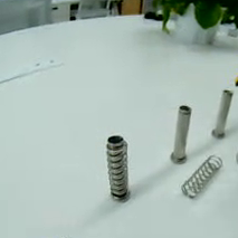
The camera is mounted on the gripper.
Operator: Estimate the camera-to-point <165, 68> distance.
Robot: Around 47.0 centimeters.
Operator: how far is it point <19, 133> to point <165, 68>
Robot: Around 31.2 centimeters.
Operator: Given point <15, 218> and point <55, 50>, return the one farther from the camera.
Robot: Point <55, 50>.
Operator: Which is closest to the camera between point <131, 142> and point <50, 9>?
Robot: Point <131, 142>.
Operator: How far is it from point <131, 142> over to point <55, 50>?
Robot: Around 43.2 centimeters.
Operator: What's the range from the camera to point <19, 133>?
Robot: Around 28.5 centimeters.
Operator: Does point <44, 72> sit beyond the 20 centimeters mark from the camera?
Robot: Yes.
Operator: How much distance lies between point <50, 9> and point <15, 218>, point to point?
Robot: Around 135.7 centimeters.
